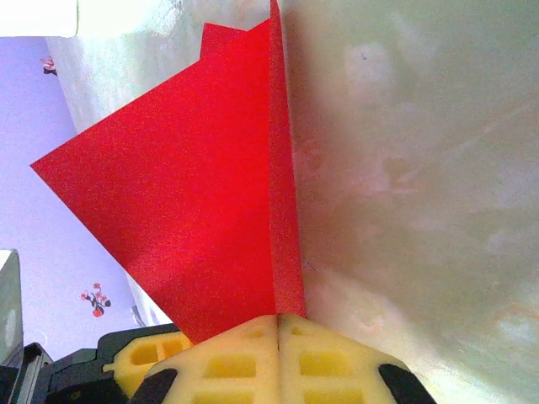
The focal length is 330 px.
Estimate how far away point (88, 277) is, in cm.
63.7
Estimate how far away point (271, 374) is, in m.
0.061
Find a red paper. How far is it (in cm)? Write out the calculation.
Position in the image: (178, 181)
Edge pixels: (157, 87), (300, 266)
Apparent size = √((300 − 157)² + (266 − 87)²) = 229 px
Real size ≈ 7.6 cm
Depth = focal length × real size ÷ apparent size = 330 × 7.6 ÷ 229 = 11.0 cm
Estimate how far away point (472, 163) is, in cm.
6.6
